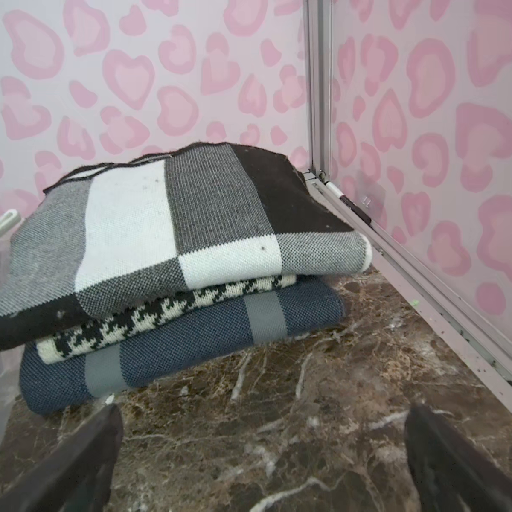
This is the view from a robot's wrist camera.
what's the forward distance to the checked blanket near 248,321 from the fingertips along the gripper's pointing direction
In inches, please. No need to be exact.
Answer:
6 in.
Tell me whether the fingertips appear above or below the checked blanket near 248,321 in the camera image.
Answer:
Below.
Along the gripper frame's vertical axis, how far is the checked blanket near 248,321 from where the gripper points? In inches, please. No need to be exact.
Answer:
Down: 3 in.
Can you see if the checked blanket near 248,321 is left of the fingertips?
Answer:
Yes.
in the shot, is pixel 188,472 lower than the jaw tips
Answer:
Yes.
